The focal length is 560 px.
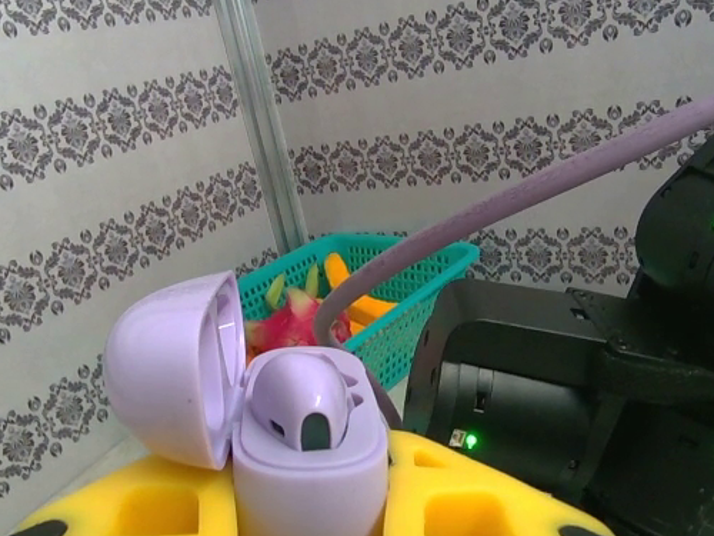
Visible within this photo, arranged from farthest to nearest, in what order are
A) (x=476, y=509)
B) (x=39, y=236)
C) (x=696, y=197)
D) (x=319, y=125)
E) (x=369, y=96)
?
(x=319, y=125) > (x=369, y=96) > (x=39, y=236) > (x=696, y=197) > (x=476, y=509)

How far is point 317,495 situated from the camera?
0.07m

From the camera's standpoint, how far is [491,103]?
25.51 inches

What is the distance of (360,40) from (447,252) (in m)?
0.28

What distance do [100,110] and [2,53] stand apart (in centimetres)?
11.2

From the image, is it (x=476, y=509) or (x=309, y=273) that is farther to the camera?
(x=309, y=273)

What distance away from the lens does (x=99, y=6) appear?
58.7 centimetres

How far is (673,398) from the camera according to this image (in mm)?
185

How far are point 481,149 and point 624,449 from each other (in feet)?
1.68

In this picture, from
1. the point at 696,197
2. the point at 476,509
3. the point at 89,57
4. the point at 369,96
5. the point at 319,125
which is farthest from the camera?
the point at 319,125

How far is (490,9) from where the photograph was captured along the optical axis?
60.6cm

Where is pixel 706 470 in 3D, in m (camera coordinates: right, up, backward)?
(0.114, -0.066, -0.194)

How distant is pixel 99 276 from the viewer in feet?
1.95

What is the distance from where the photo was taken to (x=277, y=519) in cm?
6.9

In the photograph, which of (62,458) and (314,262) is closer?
(62,458)

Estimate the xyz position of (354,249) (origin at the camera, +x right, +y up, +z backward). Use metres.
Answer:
(-0.004, 0.026, -0.791)

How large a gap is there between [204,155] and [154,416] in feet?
2.30

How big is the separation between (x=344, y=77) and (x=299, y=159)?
0.14 metres

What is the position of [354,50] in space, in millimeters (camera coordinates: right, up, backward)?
(-3, 271, -698)

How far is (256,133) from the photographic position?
2.600ft

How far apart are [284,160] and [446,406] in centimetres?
66.7

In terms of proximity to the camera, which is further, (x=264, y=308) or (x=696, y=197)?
(x=264, y=308)

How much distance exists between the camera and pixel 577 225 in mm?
658
